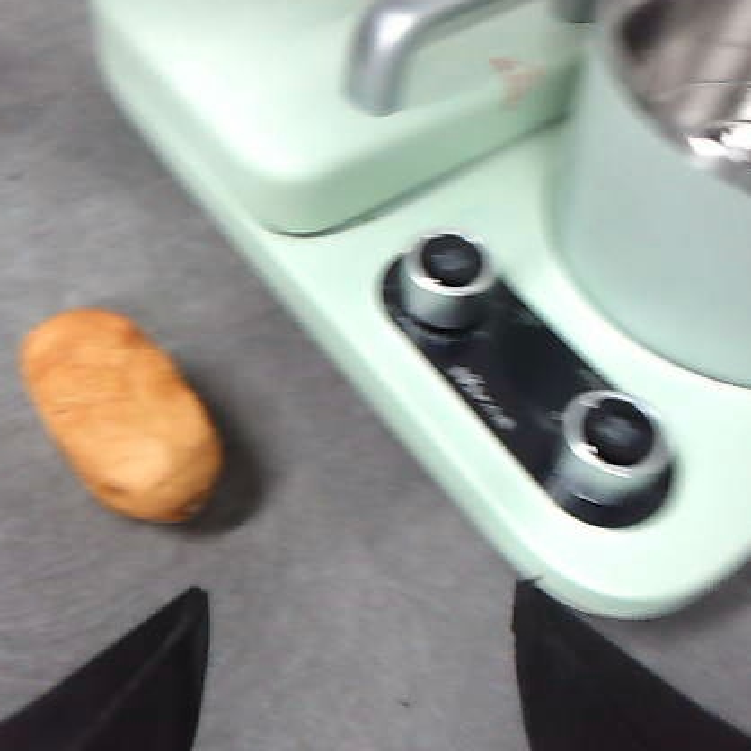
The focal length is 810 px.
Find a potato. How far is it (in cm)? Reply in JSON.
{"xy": [132, 428], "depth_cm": 28.6}
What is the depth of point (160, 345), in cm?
36.1
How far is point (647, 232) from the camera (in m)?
0.274
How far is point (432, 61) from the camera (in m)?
0.325
